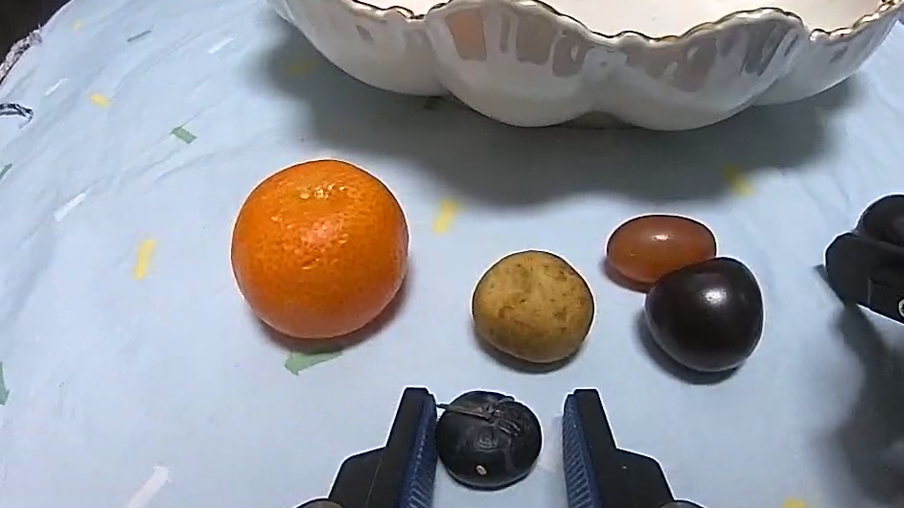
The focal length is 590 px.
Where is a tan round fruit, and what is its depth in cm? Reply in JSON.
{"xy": [535, 308], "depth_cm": 12.7}
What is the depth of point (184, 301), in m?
0.149
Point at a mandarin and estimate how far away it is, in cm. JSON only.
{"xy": [322, 239], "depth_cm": 12.6}
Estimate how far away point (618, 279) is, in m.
0.156
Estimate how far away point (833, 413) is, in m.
0.127
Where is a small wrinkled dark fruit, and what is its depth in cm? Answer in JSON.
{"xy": [487, 433], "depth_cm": 11.5}
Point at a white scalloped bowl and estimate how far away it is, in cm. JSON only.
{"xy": [758, 35], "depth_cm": 12.3}
